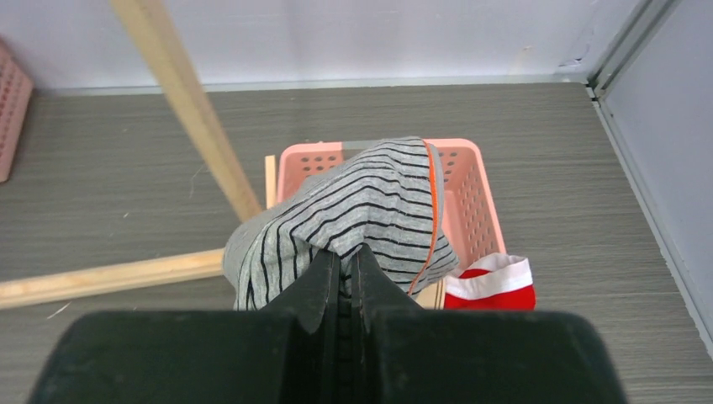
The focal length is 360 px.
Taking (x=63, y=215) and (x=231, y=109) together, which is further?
(x=231, y=109)

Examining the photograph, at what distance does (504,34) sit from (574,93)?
14.2cm

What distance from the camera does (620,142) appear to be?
49.9cm

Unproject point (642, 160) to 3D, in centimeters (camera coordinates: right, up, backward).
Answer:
(39.0, 6.2, -48.2)

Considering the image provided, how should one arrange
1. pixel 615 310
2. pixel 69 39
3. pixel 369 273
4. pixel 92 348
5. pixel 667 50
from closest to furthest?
pixel 92 348 → pixel 369 273 → pixel 615 310 → pixel 667 50 → pixel 69 39

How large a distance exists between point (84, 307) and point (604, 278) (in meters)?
0.573

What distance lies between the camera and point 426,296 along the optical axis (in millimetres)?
325

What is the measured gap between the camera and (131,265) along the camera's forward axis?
369 mm

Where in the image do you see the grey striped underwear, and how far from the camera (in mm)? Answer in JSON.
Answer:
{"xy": [370, 203], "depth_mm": 140}

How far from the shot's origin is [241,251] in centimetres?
14.8

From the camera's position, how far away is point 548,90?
0.542 meters

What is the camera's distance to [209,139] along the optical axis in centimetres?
21.4

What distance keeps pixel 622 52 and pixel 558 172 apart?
0.731 ft

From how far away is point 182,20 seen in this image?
486 mm

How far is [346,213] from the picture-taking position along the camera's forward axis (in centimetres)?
13.7

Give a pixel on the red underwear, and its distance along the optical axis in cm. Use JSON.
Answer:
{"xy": [492, 286], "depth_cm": 30.1}

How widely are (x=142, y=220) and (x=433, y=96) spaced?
16.92 inches

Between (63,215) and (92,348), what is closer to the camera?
(92,348)

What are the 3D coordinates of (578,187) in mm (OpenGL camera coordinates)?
(286, 24, -457)
